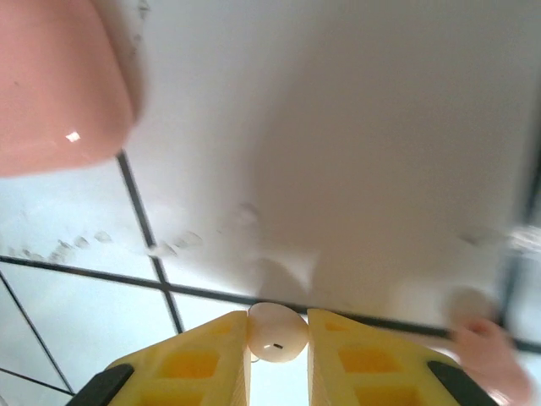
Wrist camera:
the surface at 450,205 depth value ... 70 mm.
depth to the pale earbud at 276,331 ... 95 mm.
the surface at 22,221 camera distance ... 129 mm.
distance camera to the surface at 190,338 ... 74 mm.
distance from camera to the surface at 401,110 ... 65 mm.
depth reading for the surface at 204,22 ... 70 mm.
